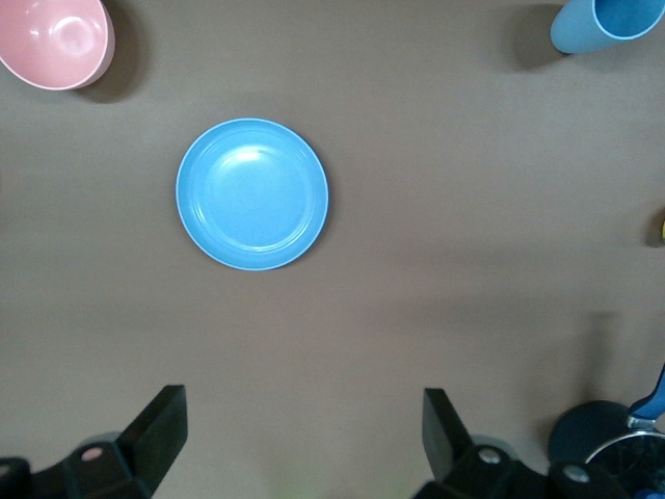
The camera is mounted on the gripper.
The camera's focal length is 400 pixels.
Query: Find out if the point at (165, 161) is farther than 400mm from the camera
Return a boolean.
Result: true
Query: At which pixel can you see the pink bowl, and how far away, in mm? Not visible? Then just say 'null'.
Result: (57, 40), 494mm
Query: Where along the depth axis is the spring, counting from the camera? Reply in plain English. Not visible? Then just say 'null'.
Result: null
Query: i need the depth for the point at (35, 84)
Reply in plain English.
Result: Roughly 466mm.
